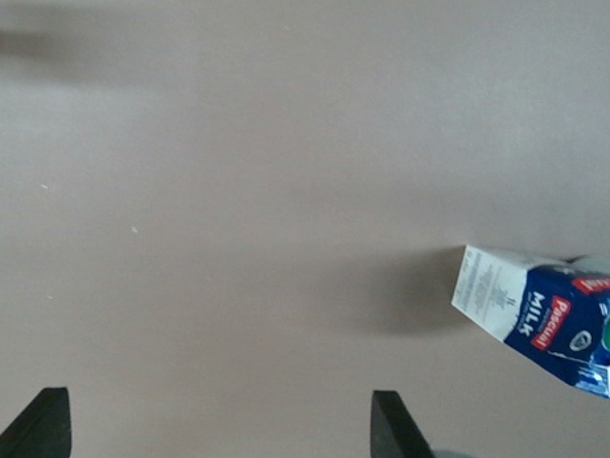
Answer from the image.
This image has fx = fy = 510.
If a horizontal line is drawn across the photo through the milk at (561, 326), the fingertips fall below it.
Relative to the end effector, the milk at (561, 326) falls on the right.
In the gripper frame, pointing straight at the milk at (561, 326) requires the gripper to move down.
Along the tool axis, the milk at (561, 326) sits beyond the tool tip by 24 centimetres.
